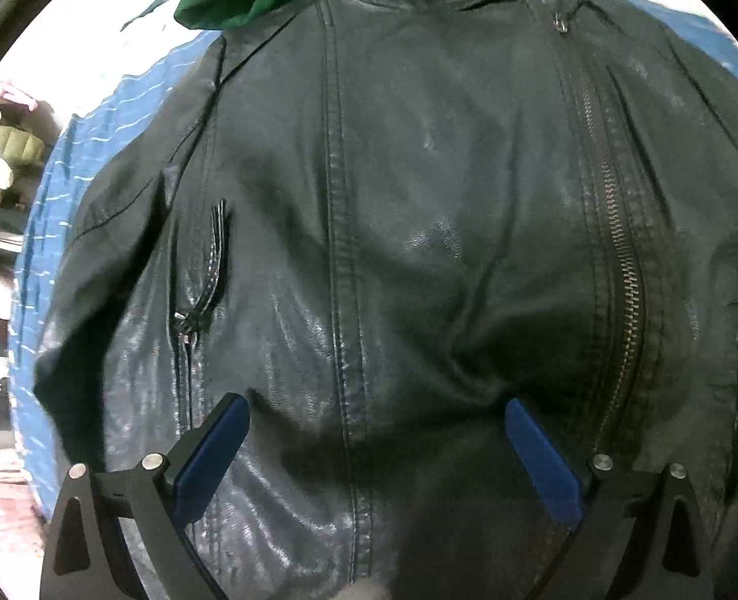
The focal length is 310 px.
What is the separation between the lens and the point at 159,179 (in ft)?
0.575

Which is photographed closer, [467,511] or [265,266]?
[467,511]

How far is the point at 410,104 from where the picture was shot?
0.126 metres

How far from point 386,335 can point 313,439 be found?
51 mm

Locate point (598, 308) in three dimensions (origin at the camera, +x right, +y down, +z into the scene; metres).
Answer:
(0.080, 0.003, 0.087)

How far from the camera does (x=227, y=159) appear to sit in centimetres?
15.7

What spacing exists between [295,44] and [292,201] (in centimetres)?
14.4

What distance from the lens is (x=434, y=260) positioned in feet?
0.370

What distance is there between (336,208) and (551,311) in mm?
94

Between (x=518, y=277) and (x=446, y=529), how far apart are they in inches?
3.93

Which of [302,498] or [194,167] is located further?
[194,167]

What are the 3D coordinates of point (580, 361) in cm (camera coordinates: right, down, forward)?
(7.4, 2.1, 9.0)

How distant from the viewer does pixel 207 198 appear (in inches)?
6.13

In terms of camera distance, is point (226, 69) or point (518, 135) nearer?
point (518, 135)

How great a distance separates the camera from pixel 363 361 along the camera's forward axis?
4.47 inches

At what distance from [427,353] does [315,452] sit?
0.197 ft

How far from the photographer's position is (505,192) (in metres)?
0.107

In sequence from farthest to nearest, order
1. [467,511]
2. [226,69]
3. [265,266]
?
[226,69] → [265,266] → [467,511]

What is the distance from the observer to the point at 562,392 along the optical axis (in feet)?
0.306

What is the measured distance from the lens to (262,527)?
0.374 ft

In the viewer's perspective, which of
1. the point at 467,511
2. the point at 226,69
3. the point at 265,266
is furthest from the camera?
the point at 226,69

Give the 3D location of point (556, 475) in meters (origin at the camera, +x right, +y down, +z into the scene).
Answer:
(0.050, 0.047, 0.062)

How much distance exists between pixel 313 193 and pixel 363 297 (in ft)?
0.177
